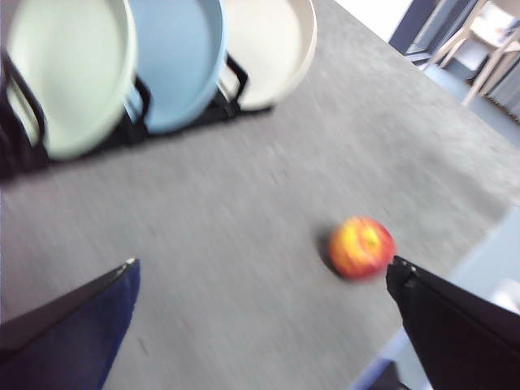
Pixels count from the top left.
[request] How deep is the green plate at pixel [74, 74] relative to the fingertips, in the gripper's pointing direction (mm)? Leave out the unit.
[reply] 325
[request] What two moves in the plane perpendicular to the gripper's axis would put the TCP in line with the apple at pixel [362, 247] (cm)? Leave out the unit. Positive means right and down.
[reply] +11.0, +13.1
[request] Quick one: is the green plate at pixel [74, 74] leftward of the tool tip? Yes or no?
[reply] Yes.
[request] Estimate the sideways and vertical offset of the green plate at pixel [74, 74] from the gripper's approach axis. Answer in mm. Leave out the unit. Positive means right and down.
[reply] -216, -54
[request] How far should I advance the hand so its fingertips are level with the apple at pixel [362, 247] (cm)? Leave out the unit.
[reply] 25.9
